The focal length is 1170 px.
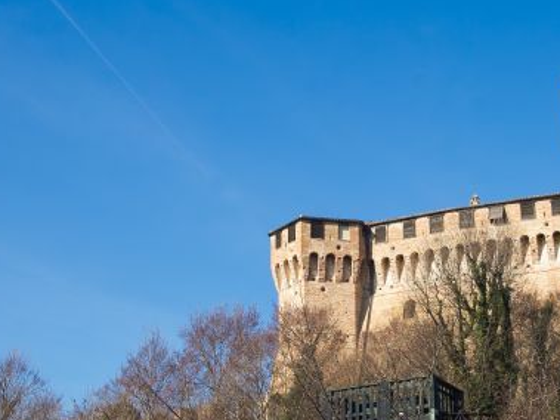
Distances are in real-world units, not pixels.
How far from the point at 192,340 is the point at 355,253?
918 cm

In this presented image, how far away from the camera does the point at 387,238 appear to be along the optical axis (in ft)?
189

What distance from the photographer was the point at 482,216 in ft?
179

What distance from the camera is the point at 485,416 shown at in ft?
87.5

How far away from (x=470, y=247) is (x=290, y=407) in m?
19.6

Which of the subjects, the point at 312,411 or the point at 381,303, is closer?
the point at 312,411

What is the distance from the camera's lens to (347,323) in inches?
2227

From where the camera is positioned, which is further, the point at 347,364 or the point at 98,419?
the point at 347,364

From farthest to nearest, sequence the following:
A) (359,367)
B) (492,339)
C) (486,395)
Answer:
(359,367) → (492,339) → (486,395)

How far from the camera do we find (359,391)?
22710 millimetres

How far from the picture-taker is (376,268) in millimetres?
57762

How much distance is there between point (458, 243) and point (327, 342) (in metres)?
7.63

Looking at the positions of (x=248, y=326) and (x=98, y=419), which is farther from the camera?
(x=248, y=326)

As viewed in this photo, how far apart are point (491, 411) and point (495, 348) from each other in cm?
786

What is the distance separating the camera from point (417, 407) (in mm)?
21988

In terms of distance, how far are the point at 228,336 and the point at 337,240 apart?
24.4 feet

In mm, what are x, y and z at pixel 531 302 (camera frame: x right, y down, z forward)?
(10849, 3992, 50090)

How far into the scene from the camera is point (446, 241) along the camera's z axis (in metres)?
54.8

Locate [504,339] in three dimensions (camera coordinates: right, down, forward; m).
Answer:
(7.48, 4.31, 38.67)

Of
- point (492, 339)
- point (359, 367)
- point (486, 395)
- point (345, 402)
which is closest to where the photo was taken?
point (345, 402)

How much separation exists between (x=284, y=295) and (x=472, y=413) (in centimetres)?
4120

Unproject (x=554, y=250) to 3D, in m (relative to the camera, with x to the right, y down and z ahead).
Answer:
(12.44, 1.84, 52.46)

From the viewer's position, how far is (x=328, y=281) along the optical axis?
187 feet
